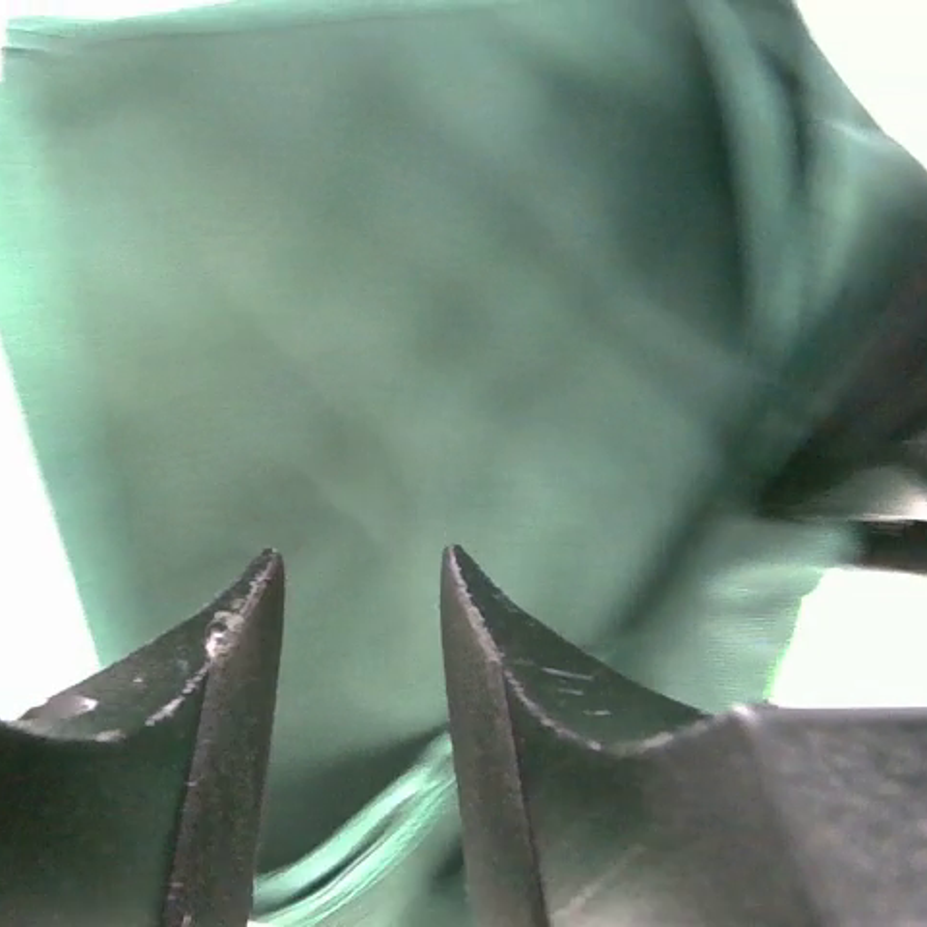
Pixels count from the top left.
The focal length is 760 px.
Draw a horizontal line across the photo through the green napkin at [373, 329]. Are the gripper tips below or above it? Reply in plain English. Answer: The gripper tips appear below the green napkin at [373, 329] in the photo.
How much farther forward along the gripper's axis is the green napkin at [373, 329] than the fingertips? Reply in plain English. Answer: In the gripper's forward direction, the gap from the tips to the green napkin at [373, 329] measures 2.2 in.
